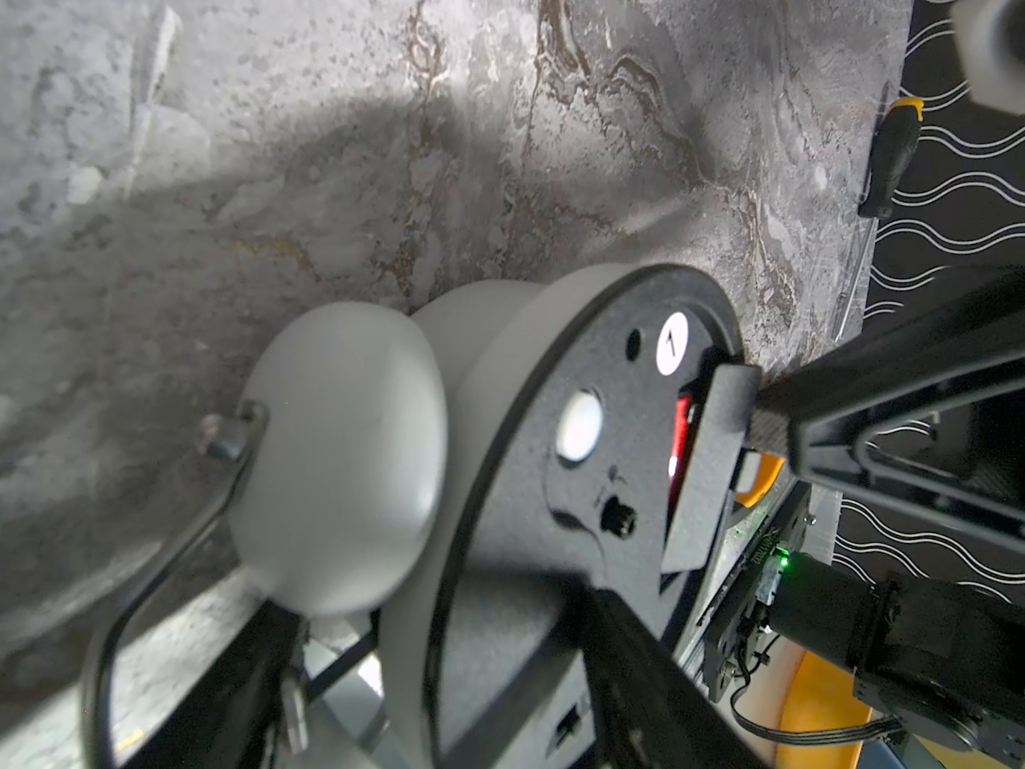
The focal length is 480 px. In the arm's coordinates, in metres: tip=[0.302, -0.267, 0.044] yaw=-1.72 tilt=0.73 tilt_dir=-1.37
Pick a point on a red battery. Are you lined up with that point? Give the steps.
Red battery: pixel (680, 434)
Going straight down, the gripper lands at: (446, 622)
Offset right in the image: about 0.059 m
Offset up in the image: about 0.027 m
Image right, in the arm's axes = (cos(yaw), sin(yaw)) = (cos(-1.72), sin(-1.72)) = (-0.149, -0.989)
Image up, in the arm's axes = (-sin(yaw), cos(yaw)) = (0.989, -0.149)
Move = offset right * image right + offset up * image up = 0.059 * (-0.149, -0.989) + 0.027 * (0.989, -0.149) = (0.018, -0.062) m
Target = tip + move = (0.302, -0.267) + (0.018, -0.062) = (0.320, -0.329) m
Length of the move = sqrt(0.018^2 + (-0.062)^2) = 0.065 m
Lined up (within 0.02 m)? 0.065 >= 0.02, so no
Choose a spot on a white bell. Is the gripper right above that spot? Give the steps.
White bell: pixel (342, 456)
Going straight down, the gripper lands at: (446, 622)
Offset right in the image: about -0.024 m
Offset up in the image: about 0.043 m
Image right, in the arm's axes = (cos(yaw), sin(yaw)) = (cos(-1.72), sin(-1.72)) = (-0.149, -0.989)
Image up, in the arm's axes = (-sin(yaw), cos(yaw)) = (0.989, -0.149)
Move = offset right * image right + offset up * image up = -0.024 * (-0.149, -0.989) + 0.043 * (0.989, -0.149) = (0.046, 0.017) m
Target = tip + move = (0.302, -0.267) + (0.046, 0.017) = (0.348, -0.250) m
Length of the move = sqrt(0.046^2 + 0.017^2) = 0.049 m
Lined up (within 0.02 m)? 0.049 >= 0.02, so no
